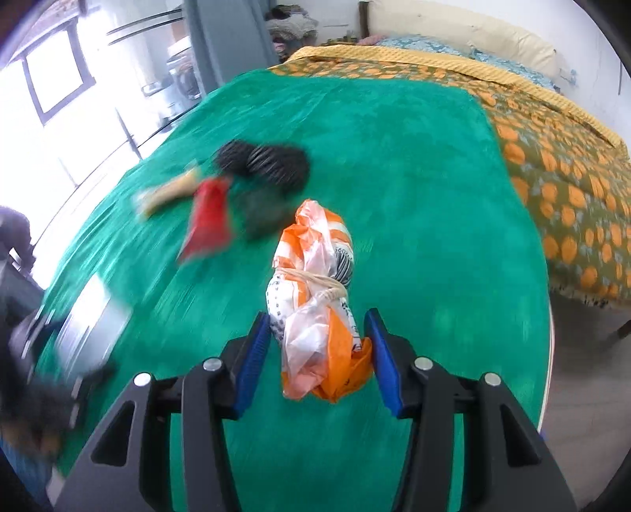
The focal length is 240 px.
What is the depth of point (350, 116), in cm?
33.3
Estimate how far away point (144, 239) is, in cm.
22.8
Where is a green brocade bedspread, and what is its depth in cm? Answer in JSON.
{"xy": [406, 160], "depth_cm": 24.7}
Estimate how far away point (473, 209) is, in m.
0.191
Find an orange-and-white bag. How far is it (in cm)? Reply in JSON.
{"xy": [327, 361], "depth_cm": 8.7}
